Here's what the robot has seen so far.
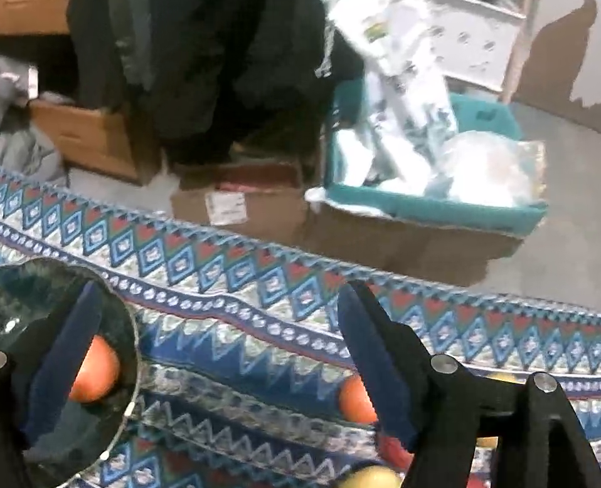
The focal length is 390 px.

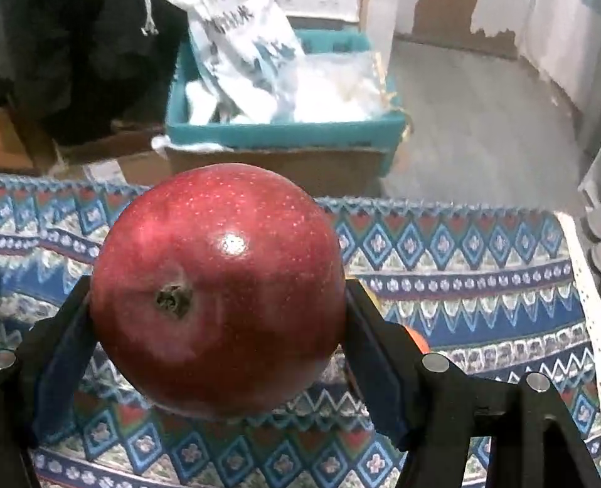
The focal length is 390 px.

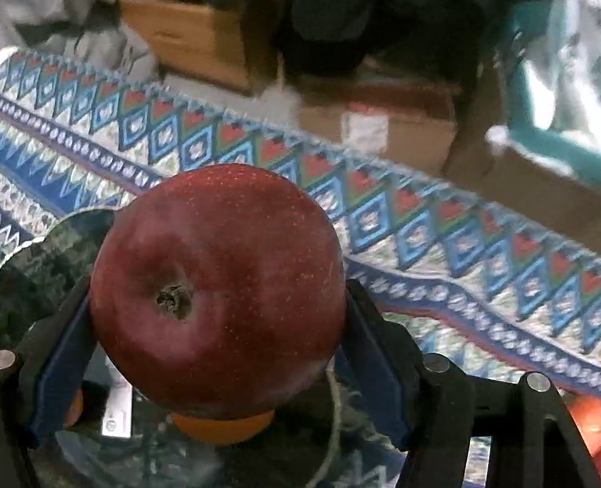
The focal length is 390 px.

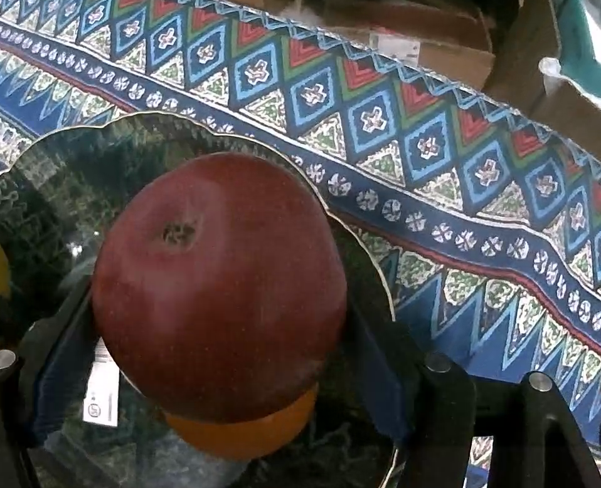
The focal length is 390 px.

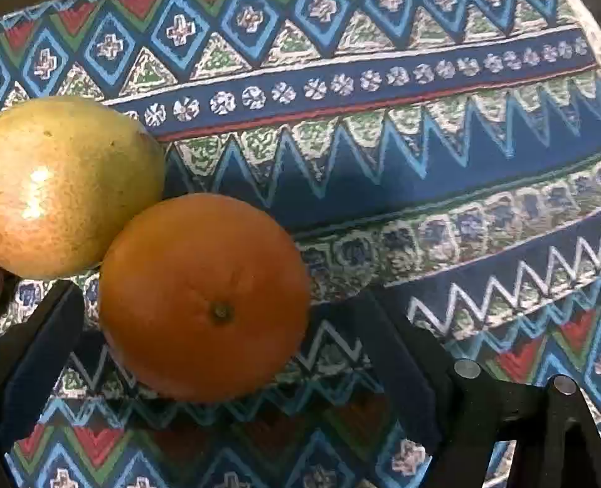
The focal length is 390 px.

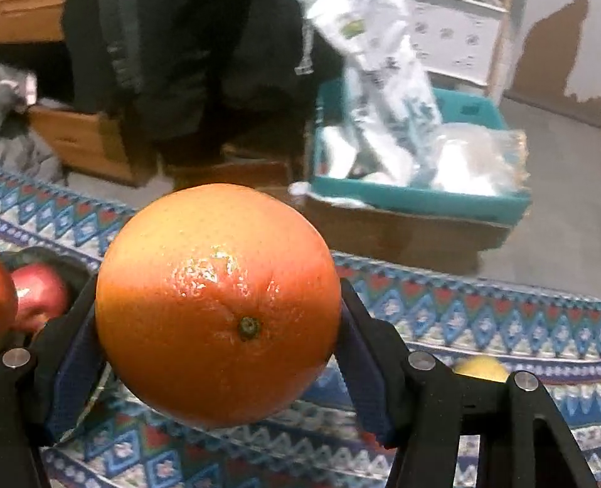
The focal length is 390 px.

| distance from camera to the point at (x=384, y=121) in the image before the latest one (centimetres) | 17 |
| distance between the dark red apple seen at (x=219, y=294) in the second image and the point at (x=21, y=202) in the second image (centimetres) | 41 |
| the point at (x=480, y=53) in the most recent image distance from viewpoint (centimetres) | 63 |
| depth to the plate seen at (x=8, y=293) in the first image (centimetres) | 33 |
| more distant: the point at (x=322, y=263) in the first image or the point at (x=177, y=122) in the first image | point at (x=177, y=122) in the first image |
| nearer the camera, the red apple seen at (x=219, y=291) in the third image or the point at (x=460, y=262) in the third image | red apple seen at (x=219, y=291) in the third image |
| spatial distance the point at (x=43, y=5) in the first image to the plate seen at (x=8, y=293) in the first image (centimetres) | 63 |
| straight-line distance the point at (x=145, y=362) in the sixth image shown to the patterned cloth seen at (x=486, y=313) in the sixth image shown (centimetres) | 38 |
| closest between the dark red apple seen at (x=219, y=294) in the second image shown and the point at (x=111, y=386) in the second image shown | dark red apple seen at (x=219, y=294) in the second image shown |
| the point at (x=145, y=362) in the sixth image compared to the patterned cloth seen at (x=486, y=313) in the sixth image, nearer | point at (x=145, y=362) in the sixth image |
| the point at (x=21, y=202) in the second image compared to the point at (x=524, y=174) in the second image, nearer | point at (x=21, y=202) in the second image |
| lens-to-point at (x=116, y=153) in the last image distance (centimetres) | 85 |
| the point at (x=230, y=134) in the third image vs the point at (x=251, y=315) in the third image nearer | point at (x=251, y=315) in the third image |
